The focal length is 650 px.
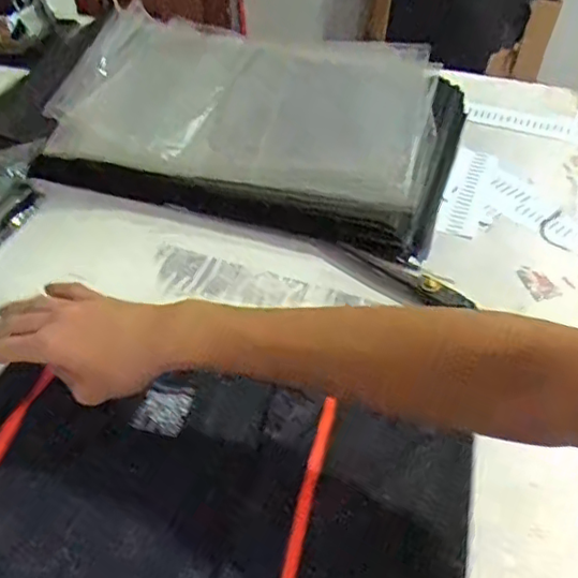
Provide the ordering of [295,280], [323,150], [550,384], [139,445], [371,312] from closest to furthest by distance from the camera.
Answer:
[550,384]
[371,312]
[139,445]
[295,280]
[323,150]

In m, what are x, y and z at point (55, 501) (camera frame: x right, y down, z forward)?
(-0.163, 0.148, 0.452)

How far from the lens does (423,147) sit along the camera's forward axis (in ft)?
2.12

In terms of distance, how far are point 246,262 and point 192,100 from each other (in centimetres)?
20.7

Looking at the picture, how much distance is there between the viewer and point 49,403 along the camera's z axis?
1.627 ft

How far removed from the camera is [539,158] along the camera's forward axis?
0.72 meters

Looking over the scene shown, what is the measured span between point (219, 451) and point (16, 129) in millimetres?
410

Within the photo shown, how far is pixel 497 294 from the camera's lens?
22.65 inches

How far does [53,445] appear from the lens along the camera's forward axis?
18.88 inches

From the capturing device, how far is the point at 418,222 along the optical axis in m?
0.61

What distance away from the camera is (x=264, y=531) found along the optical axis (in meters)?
0.44

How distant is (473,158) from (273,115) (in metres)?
0.23

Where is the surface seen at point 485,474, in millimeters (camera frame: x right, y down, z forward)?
(136, 129, 447)

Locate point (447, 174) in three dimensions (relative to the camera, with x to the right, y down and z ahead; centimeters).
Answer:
(17.3, -12.5, 70.1)

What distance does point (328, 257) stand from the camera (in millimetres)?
604

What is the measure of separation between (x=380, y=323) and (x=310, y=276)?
0.715ft

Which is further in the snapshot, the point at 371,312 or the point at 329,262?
the point at 329,262

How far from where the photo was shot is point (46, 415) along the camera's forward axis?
49.0 cm

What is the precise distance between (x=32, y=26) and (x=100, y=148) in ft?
1.20

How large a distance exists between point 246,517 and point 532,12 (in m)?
1.64

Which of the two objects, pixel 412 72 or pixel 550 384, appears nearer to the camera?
pixel 550 384

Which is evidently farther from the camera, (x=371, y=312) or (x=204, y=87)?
(x=204, y=87)

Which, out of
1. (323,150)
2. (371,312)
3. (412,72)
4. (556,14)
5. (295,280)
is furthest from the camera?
(556,14)
